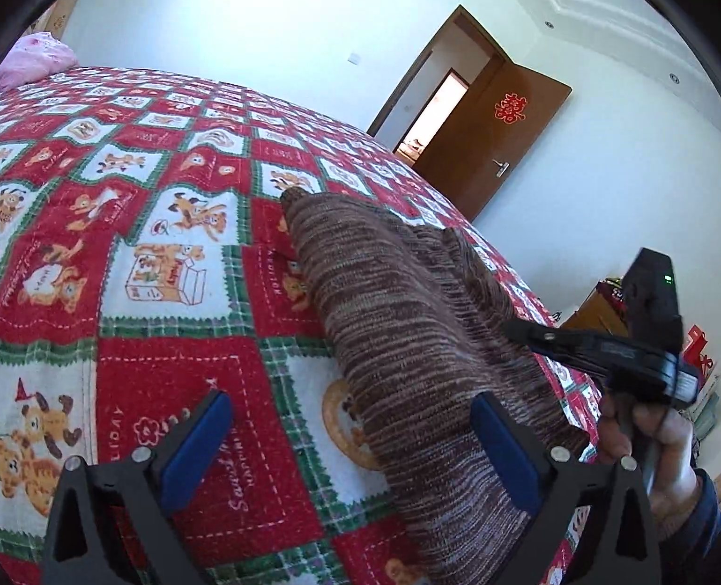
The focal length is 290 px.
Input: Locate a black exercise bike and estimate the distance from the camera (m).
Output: no black exercise bike in this image
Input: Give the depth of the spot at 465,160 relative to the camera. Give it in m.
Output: 2.22
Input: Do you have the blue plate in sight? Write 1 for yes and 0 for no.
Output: 0
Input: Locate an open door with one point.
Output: 494,128
